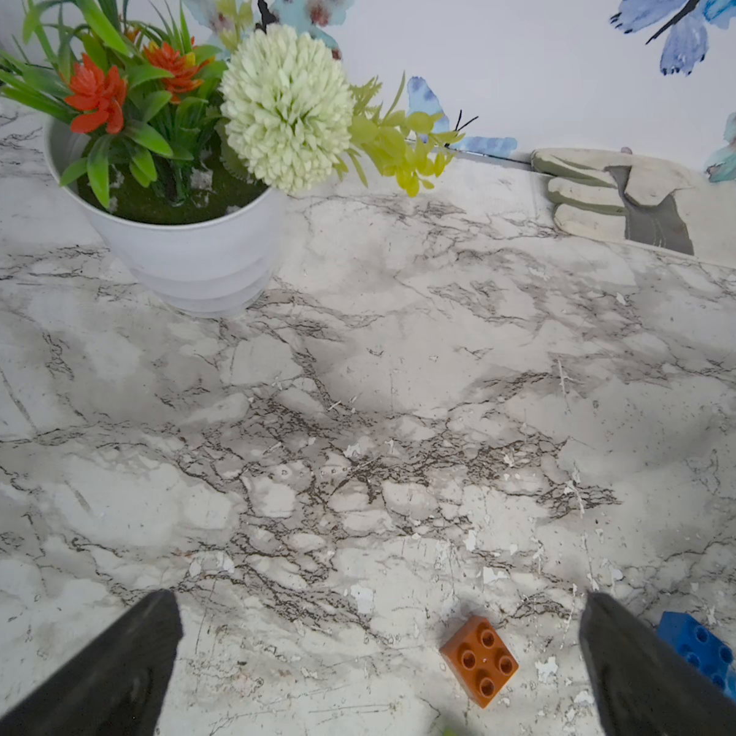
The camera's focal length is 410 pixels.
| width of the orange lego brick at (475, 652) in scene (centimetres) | 3 |
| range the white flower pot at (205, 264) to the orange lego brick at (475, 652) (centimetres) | 26 |
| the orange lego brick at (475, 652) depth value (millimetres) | 242 |
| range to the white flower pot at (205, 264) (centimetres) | 24 |
